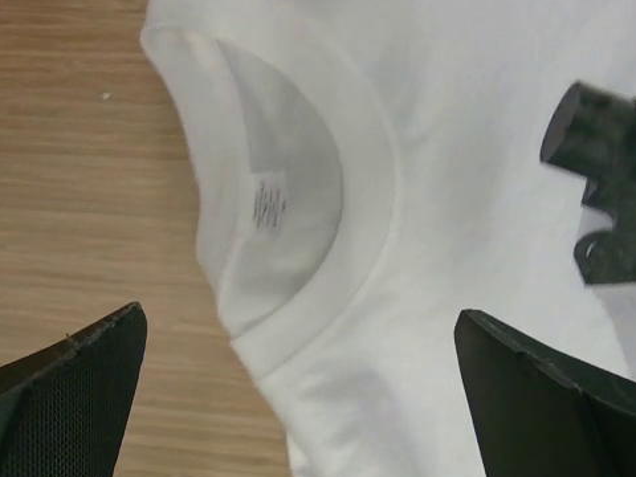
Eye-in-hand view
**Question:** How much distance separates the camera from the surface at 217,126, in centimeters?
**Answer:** 24.0 cm

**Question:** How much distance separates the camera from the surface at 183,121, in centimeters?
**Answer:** 24.1 cm

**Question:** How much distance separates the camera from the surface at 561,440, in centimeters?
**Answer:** 8.8 cm

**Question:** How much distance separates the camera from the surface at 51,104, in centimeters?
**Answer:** 24.6 cm

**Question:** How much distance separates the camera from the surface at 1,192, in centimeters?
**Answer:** 25.7 cm

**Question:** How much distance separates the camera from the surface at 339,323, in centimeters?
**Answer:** 25.3 cm

